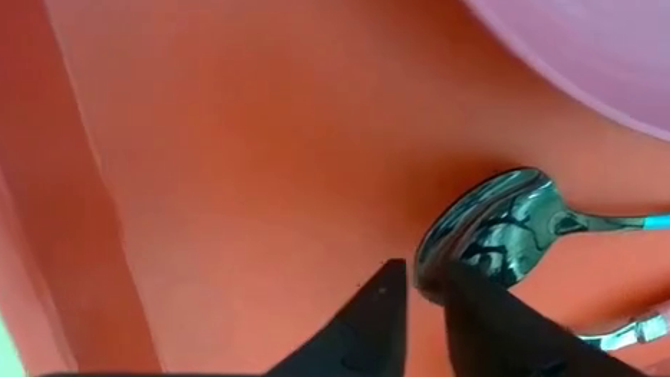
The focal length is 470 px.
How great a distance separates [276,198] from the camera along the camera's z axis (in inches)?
5.10

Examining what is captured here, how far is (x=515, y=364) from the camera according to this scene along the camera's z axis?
0.06 meters

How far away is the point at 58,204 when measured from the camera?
106 millimetres

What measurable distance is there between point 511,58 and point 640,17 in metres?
0.04

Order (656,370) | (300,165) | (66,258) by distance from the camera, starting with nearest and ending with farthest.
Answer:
(66,258) → (300,165) → (656,370)

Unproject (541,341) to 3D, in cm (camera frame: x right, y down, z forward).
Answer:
(2.9, 2.2, 6.2)

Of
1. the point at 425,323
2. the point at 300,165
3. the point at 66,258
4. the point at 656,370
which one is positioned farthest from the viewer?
the point at 656,370

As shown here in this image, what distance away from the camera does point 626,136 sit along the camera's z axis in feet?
0.48

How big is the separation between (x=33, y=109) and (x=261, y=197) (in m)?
0.05

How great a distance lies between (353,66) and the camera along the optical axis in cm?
12.4

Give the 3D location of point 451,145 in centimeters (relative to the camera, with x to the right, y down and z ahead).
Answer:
(3.5, -1.3, 13.5)

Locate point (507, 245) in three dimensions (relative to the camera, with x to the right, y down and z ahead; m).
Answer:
(0.047, 0.016, 0.123)

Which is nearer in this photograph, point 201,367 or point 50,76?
point 50,76

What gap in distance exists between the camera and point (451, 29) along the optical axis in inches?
4.97

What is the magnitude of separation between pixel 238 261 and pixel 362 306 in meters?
0.06

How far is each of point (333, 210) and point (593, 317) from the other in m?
0.11

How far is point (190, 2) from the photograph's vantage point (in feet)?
0.37

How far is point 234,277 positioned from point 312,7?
75 millimetres

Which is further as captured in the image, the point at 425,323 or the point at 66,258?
the point at 425,323

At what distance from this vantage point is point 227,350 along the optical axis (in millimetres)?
138

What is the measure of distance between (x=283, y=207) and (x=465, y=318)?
6.3cm

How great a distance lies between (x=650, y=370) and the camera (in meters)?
0.18

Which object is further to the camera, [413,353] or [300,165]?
[413,353]
